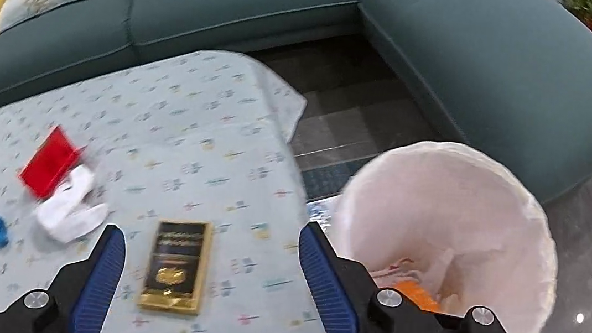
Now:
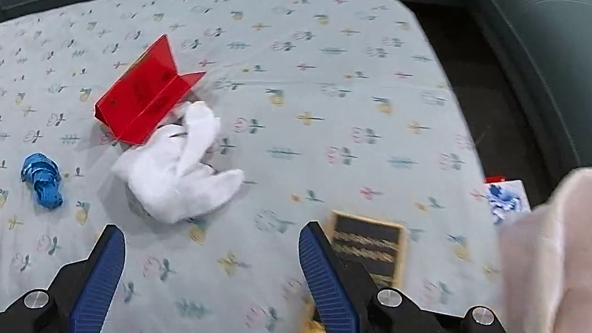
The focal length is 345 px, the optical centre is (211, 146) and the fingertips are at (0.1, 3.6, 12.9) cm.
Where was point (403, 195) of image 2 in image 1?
[216, 203]
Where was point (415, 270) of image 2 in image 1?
[223, 252]
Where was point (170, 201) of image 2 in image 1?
[62, 229]
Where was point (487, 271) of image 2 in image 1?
[287, 246]
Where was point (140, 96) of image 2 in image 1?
[50, 168]
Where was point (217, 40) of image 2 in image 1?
[101, 120]
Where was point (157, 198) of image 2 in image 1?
[55, 229]
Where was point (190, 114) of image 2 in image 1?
[73, 174]
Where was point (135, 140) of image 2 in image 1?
[47, 196]
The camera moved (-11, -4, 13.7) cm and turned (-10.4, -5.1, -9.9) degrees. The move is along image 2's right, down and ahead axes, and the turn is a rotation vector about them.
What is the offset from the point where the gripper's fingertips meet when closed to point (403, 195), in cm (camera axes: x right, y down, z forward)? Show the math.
Match in image 1: (216, 203)
Lens distortion: too large to triangulate
Depth ≈ 22.5 cm
Right of the camera ≈ 14.1 cm
Down from the camera ≈ 3.6 cm
Offset = (right, down, depth) - fingertips = (14.1, 3.6, 22.5) - (0.1, 3.6, 12.9) = (14.0, 0.0, 9.6) cm
Would closing now pinch that exact spot? no
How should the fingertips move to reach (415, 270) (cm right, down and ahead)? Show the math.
Match in image 1: (223, 252)
Lens distortion: too large to triangulate
Depth ≈ 19.3 cm
Right of the camera ≈ 13.8 cm
Down from the camera ≈ 8.4 cm
Offset = (right, down, depth) - fingertips = (13.8, 8.4, 19.3) - (0.1, 3.6, 12.9) = (13.7, 4.8, 6.4) cm
Would closing now pinch that exact spot? no
